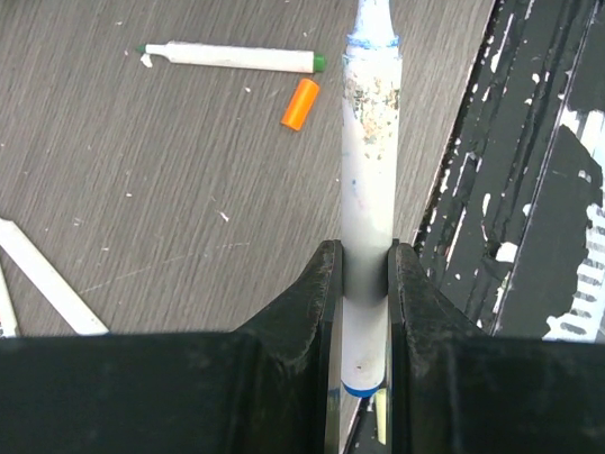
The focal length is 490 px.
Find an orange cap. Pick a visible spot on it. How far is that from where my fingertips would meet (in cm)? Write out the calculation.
Where the fingertips would meet: pixel (359, 255), depth ≈ 14.9 cm
Orange cap: pixel (306, 92), depth ≈ 29.1 cm
Ahead = object depth − fingertip depth = 29.1 − 14.9 = 14.2 cm
Right of the fingertips ≈ -3.4 cm
Down from the fingertips ≈ -8.0 cm
Distance = √(ahead² + right² + down²) = √(14.2² + (-3.4)² + (-8.0)²) = 16.6 cm
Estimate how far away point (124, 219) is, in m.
0.287
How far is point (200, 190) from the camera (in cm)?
29.2
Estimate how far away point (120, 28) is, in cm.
29.1
